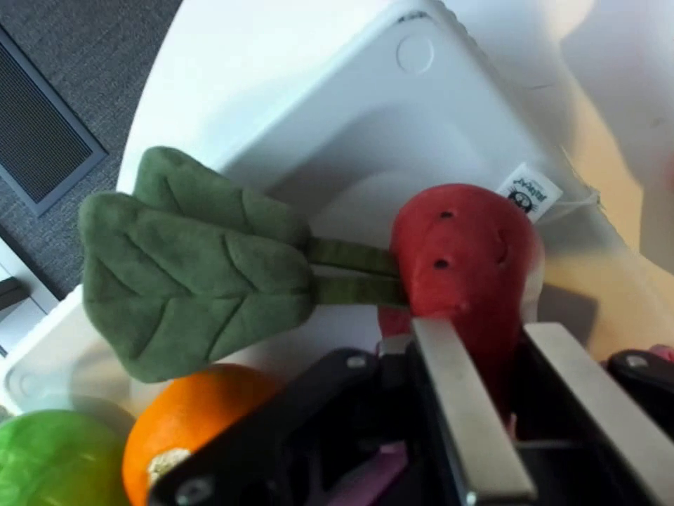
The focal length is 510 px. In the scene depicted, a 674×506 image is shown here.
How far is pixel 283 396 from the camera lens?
0.340ft

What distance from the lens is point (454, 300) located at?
0.130m

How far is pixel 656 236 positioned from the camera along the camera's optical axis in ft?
1.128

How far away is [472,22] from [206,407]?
281mm

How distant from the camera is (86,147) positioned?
1177 mm

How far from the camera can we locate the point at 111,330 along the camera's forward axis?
0.168 metres

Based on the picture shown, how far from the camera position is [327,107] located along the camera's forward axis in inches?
7.92

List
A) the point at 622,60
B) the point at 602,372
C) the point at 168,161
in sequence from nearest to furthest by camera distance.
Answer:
the point at 602,372, the point at 168,161, the point at 622,60

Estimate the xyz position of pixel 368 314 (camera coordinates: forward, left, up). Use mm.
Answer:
(231, -14, -28)

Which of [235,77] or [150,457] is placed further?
[235,77]

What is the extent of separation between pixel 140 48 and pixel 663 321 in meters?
1.144

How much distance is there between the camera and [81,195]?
3.966 feet

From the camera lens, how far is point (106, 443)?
0.740ft

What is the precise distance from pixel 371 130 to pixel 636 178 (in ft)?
0.759

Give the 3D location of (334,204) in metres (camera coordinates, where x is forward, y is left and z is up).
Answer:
(0.218, 0.001, 0.020)

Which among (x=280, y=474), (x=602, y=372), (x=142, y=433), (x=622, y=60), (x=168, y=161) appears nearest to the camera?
(x=280, y=474)

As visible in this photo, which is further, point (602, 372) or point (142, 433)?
point (142, 433)

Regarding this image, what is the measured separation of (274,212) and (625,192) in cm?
27.7

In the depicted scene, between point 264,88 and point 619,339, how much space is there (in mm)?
270

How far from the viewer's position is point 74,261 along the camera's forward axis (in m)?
1.256

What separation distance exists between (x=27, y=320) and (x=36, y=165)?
379 mm

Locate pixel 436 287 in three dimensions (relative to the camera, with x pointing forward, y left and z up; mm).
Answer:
(134, -26, -9)

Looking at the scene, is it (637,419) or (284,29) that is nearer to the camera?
(637,419)
